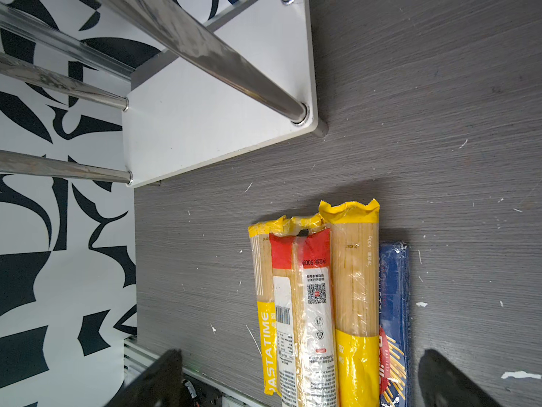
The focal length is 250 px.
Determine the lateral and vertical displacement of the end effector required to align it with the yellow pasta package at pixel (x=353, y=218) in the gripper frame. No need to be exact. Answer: 0.06 meters to the right and 0.05 meters down
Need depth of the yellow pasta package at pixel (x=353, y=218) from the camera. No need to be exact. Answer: about 0.31 meters
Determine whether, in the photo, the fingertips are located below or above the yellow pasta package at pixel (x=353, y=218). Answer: below
